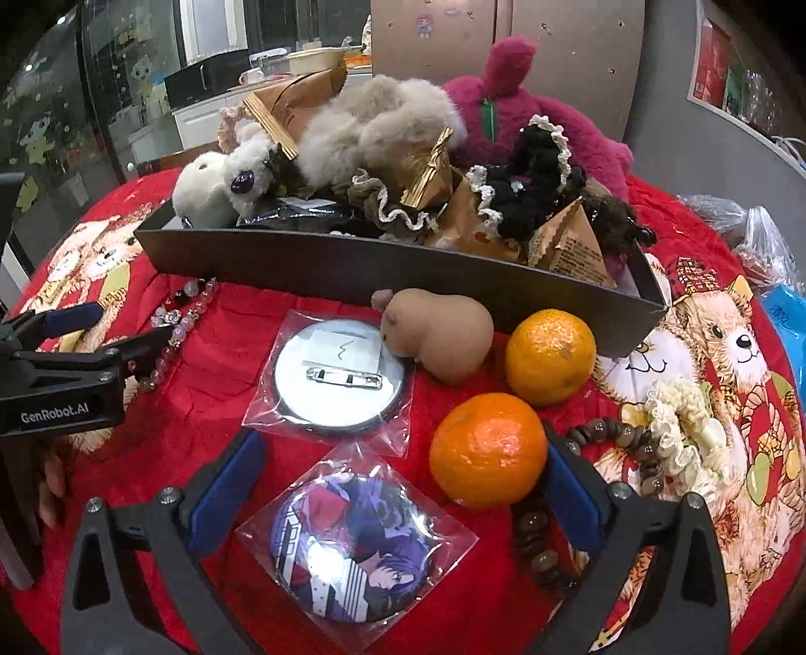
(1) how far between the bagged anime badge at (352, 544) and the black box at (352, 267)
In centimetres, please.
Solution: 10.8 centimetres
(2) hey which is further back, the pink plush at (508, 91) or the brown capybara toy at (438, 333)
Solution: the pink plush
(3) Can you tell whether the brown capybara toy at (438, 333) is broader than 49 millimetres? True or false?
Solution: false
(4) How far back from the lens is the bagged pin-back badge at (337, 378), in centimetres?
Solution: 12.2 centimetres
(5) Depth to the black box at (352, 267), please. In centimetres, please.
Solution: 13.1 centimetres
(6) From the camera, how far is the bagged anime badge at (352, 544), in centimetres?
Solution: 8.4 centimetres
